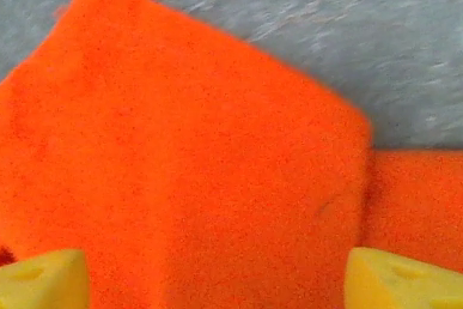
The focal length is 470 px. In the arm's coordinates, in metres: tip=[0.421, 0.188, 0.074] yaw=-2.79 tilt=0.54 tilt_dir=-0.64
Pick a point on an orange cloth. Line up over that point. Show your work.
Orange cloth: at (215, 182)
Spot straight below the gripper: (258, 221)
Offset right in the picture ≈ -0.014 m
Offset up in the picture ≈ 0.009 m
Picture right, in the arm's axes = (cos(yaw), sin(yaw)) = (cos(-2.79), sin(-2.79)) = (-0.939, -0.344)
Picture up, in the arm's axes = (-sin(yaw), cos(yaw)) = (0.344, -0.939)
Move = offset right · picture right + offset up · picture up = -0.014 · (-0.939, -0.344) + 0.009 · (0.344, -0.939) = (0.016, -0.004) m
New position = tip + move = (0.421, 0.188) + (0.016, -0.004) = (0.437, 0.184) m
Distance to move = √(0.016² + (-0.004)²) = 0.016 m
Lined up to begin with (within 0.02 m)? 0.016 < 0.02, so yes
